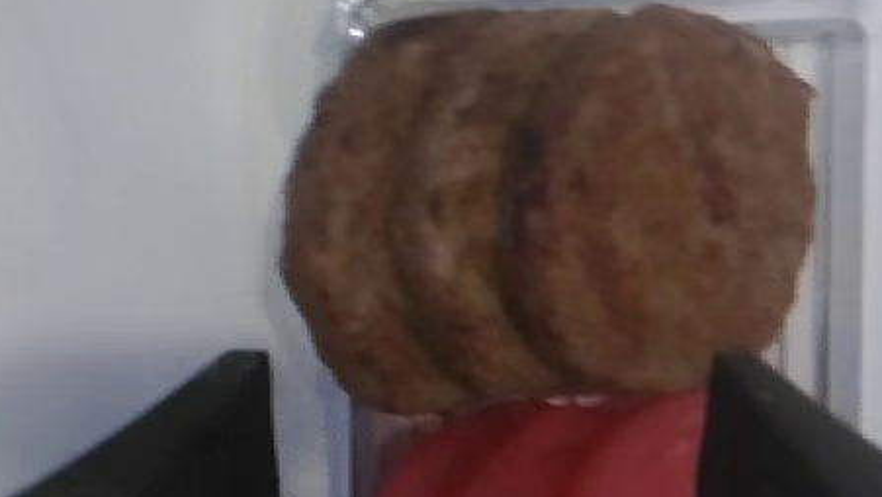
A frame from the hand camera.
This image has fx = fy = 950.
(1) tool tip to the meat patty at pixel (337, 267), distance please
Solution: 6.9 cm.
